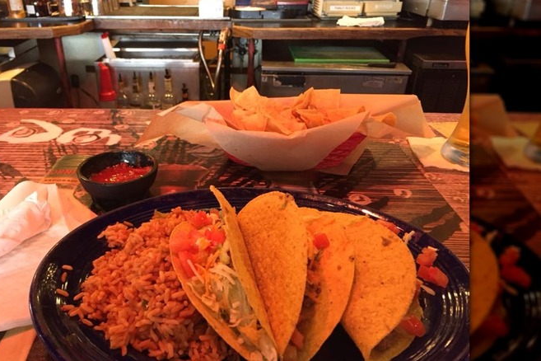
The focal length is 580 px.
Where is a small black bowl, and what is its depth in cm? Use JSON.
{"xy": [119, 189], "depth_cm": 57.3}
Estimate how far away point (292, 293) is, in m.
0.431
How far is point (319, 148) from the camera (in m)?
0.622
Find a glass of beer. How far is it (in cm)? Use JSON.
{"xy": [462, 126], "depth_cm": 67.7}
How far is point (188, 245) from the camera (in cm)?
48.1
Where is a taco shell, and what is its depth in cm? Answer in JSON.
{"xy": [277, 259], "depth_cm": 46.2}
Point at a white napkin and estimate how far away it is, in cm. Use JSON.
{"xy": [21, 260], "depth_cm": 50.8}
